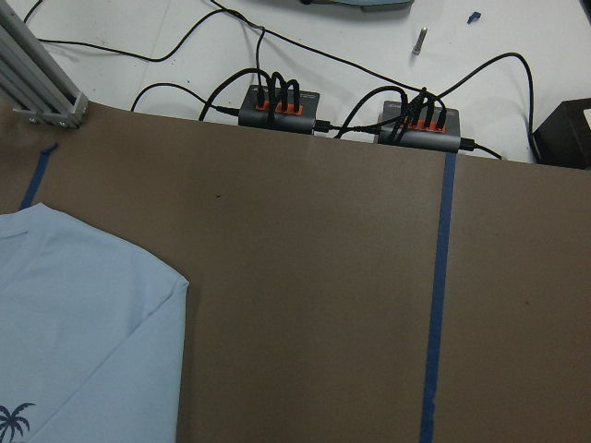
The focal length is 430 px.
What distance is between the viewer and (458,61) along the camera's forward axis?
1.898ft

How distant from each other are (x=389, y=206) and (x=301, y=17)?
14.09 inches

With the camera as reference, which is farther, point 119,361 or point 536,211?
point 536,211

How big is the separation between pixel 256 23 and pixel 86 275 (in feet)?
1.391

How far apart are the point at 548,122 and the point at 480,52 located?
0.147 m

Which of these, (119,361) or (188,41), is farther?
(188,41)

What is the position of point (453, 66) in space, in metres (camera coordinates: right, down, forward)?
(0.212, -0.207, 0.576)

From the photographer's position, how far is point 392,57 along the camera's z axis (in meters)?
0.586

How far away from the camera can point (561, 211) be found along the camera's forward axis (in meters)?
0.396

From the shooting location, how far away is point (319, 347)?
36.5 cm

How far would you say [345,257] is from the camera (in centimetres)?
39.0

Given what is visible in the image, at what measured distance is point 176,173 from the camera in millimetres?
425

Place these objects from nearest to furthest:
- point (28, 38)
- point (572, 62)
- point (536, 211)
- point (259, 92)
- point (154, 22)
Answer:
point (28, 38), point (536, 211), point (259, 92), point (572, 62), point (154, 22)

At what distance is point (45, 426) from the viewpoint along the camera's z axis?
1.151ft

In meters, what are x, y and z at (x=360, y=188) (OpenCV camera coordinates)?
(0.062, -0.030, 0.412)

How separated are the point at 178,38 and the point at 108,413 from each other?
49.6cm

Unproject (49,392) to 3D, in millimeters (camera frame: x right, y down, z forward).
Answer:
(-209, 146, 360)

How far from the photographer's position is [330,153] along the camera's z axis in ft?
1.396

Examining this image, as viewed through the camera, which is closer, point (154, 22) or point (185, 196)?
point (185, 196)

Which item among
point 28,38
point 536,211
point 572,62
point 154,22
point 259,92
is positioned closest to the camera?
point 28,38

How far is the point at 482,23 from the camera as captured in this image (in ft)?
1.963

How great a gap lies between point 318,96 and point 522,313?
34.2 centimetres

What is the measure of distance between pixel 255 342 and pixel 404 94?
0.317 m
